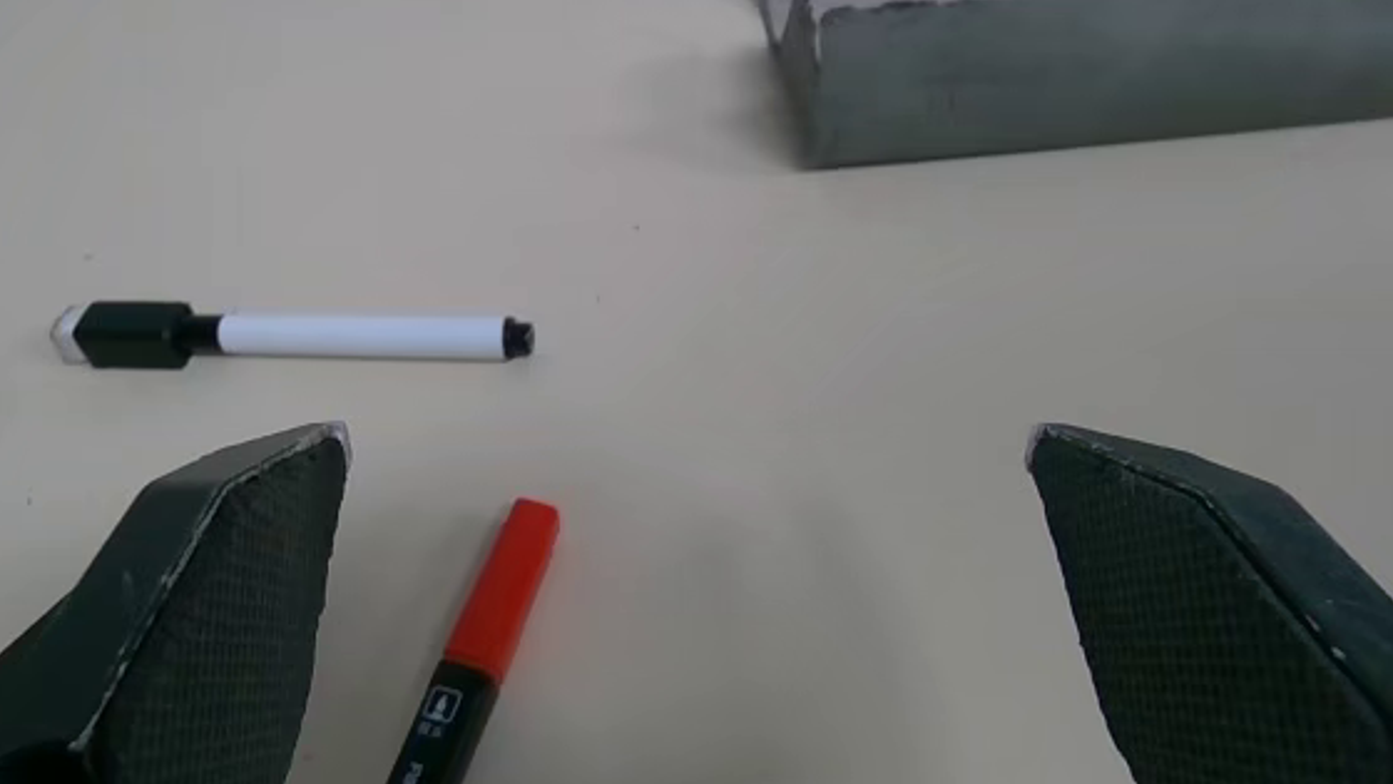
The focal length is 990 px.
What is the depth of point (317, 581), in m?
0.096
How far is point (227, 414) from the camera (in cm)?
21.3
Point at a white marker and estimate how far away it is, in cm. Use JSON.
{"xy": [289, 337], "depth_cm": 22.0}
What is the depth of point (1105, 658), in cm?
8.9
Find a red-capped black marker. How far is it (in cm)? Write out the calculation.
Location: (436, 737)
Opposite edges: (411, 725), (473, 752)
Size in the image = √((473 - 411)² + (752 - 725)²) = 68 px
Real size ≈ 1.1 cm
Depth = focal length × real size / size in the image = 990 × 1.1 / 68 = 16.0 cm
